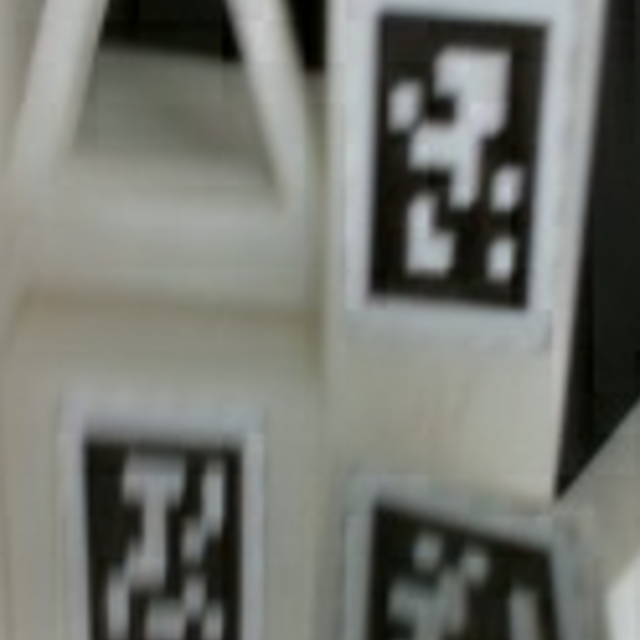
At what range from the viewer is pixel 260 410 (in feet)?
0.345

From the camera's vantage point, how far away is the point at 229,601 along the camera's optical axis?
11.1 cm

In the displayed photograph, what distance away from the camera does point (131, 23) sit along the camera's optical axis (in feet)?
0.622

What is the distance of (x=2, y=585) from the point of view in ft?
0.360

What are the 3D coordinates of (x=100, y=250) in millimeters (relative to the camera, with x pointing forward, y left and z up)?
(109, 29, 5)

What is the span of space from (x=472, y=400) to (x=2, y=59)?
65 millimetres

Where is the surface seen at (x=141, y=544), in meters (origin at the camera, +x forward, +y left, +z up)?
(0.109, 0.024, -0.017)

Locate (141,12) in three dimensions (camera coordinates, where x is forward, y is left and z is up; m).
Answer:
(0.189, 0.040, 0.039)

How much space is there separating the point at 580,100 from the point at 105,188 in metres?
0.060

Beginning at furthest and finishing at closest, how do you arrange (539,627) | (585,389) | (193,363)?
(585,389)
(193,363)
(539,627)

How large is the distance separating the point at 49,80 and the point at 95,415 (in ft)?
0.083

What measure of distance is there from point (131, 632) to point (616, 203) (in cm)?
13.8

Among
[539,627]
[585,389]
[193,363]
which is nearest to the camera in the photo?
[539,627]

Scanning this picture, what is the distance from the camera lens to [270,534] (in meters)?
0.109

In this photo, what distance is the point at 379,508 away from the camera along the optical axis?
3.61 inches

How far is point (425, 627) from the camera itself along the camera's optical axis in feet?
0.272

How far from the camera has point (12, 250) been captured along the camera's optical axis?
0.109m

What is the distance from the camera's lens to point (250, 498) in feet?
0.354

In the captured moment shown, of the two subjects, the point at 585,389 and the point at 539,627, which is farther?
the point at 585,389

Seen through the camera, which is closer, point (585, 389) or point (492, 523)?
point (492, 523)

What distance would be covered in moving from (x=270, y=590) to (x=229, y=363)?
0.75 inches
